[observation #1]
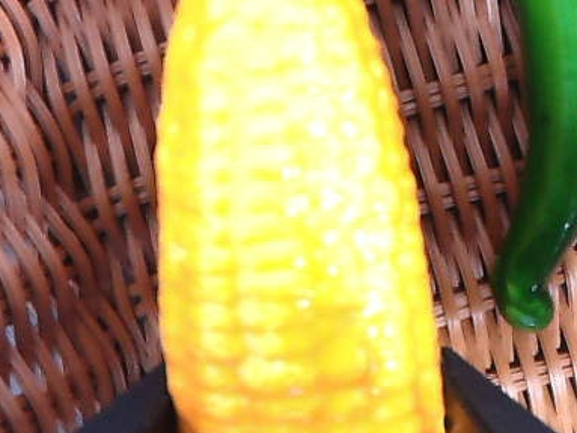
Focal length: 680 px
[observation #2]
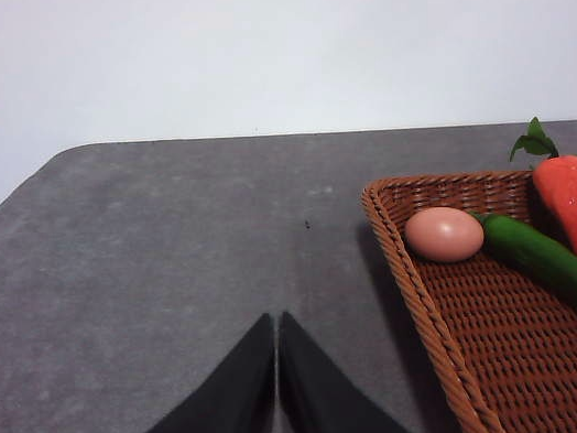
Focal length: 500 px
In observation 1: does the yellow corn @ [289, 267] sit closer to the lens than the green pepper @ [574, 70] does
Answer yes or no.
Yes.
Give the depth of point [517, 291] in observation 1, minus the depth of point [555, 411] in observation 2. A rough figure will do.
-152 millimetres.
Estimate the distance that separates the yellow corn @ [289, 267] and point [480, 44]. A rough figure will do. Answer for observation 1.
83 millimetres.
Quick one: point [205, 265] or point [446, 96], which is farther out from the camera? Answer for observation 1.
Point [446, 96].
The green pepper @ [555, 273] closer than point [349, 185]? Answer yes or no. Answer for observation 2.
Yes.
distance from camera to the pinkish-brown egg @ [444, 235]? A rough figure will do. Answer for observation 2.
412 millimetres.
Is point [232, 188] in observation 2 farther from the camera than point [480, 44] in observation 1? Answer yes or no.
Yes.
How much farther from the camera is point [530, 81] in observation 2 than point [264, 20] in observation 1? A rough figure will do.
656 millimetres.
